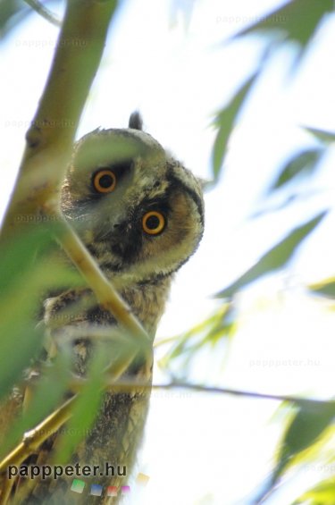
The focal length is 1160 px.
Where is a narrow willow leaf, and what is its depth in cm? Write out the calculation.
Position in the image: (83, 410)
Opposite edges: (62, 463), (104, 352)
Size in pixels = √((104 - 62)² + (463 - 352)²) = 119 px
True size ≈ 5.8 cm
Depth = focal length × true size / size in pixels = 1160 × 5.8 / 119 = 56.5 cm
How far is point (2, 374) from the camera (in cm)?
54.6
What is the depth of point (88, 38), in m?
0.547
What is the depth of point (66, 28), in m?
0.550
